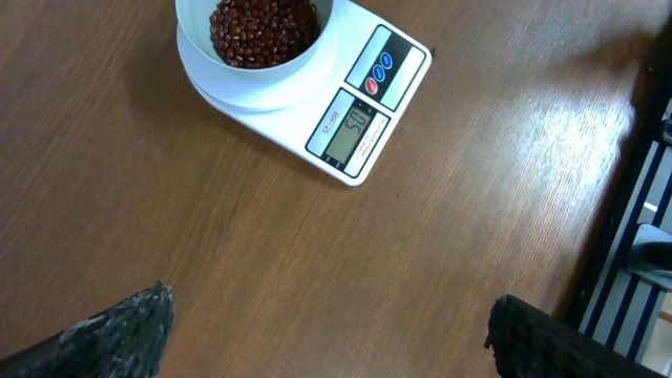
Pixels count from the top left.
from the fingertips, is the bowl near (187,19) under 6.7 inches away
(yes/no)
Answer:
no
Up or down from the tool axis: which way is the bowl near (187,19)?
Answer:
up
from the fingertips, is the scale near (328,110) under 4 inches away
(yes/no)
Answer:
no
